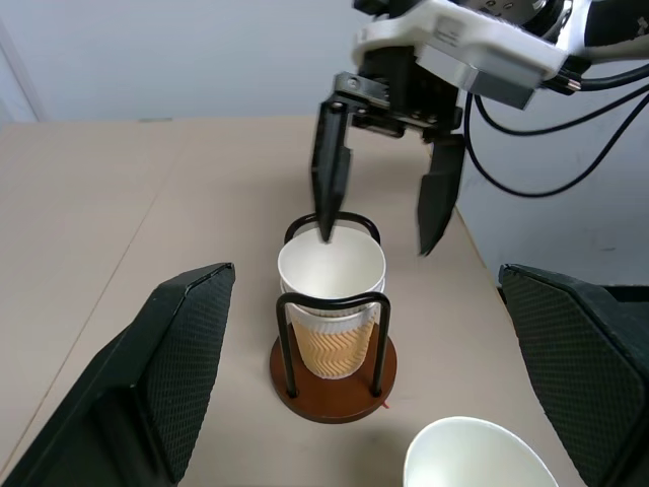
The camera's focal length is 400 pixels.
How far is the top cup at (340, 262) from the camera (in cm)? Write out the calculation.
Actual size: about 7.1 cm
Edges: (278, 268), (383, 259)
Apparent size = sqrt((383 - 278)^2 + (268 - 259)^2) = 105 px
Distance from the camera = focal length * actual size / apparent size = 400 * 7.1 / 105 = 27.0 cm
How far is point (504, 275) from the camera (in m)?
0.10
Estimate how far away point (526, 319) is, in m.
0.09
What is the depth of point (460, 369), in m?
0.33
